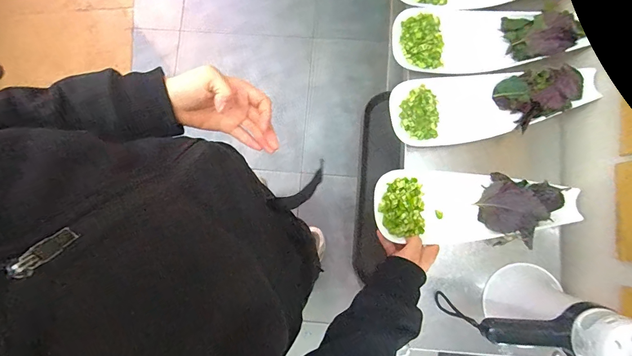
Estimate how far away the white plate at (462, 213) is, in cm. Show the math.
Endpoints: (373, 206), (583, 215)
True span: about 35.9 cm
Span in the image = sqrt((583 - 373)^2 + (215 - 206)^2) = 210 px
Focal length: about 350 px
Depth = focal length * true span / span in the image = 350 * 35.9 / 210 = 59.8 cm
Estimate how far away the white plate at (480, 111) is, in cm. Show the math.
Endpoints: (390, 116), (602, 96)
True span: about 38.4 cm
Span in the image = sqrt((602 - 390)^2 + (116 - 96)^2) = 213 px
Depth = focal length * true span / span in the image = 350 * 38.4 / 213 = 63.1 cm
